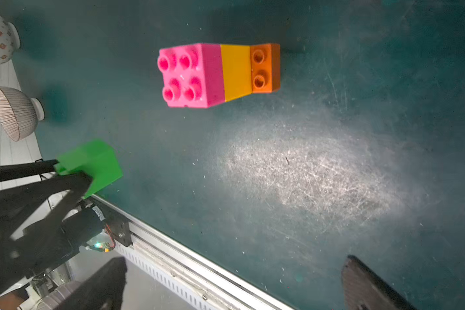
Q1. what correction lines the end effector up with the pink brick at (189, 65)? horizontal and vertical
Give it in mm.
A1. 22 mm left, 70 mm up

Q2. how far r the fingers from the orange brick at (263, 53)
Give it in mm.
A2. 129 mm

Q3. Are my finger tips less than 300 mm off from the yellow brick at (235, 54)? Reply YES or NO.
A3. YES

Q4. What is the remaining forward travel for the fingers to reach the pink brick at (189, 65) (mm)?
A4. 68 mm

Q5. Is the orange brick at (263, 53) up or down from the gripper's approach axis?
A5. up

